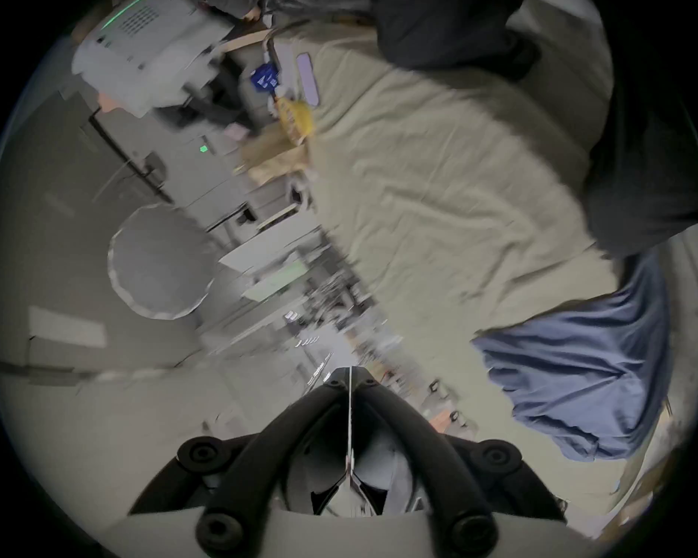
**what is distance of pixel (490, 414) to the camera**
61.2 cm.

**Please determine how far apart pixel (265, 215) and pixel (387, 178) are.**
108.9 cm.

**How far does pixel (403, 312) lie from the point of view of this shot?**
97.8 cm.

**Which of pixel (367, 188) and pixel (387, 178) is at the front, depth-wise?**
Pixel (387, 178).

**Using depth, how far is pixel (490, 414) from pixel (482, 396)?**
12.7 cm.

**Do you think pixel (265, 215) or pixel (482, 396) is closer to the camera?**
Pixel (482, 396).

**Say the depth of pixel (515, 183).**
18.4 cm.

